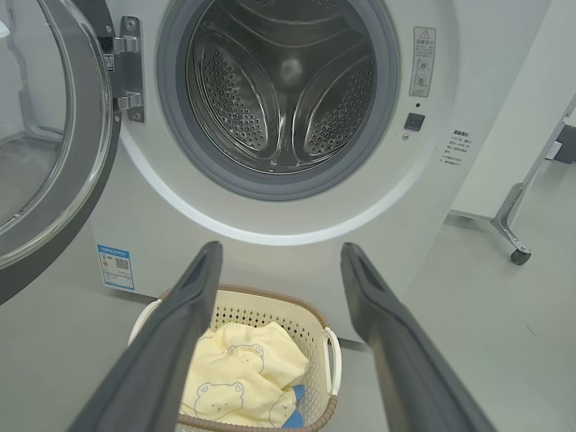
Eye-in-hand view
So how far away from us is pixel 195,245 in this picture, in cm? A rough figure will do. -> 54 centimetres
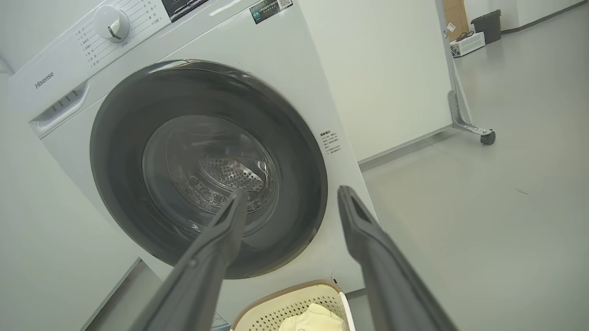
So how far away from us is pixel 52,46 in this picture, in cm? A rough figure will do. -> 39 centimetres
